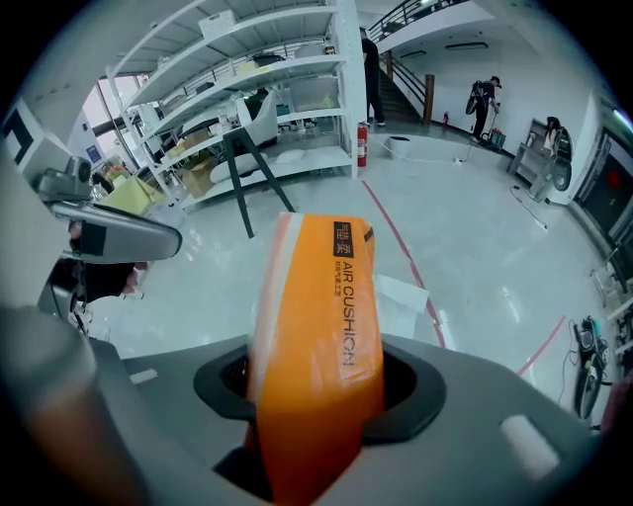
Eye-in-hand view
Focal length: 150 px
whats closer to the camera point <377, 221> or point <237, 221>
Point <377, 221>.
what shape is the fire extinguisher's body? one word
cylindrical
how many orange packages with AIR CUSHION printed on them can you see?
There is one orange AIR CUSHION package.
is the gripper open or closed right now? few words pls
closed around a package
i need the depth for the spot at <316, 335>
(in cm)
6.4 cm.
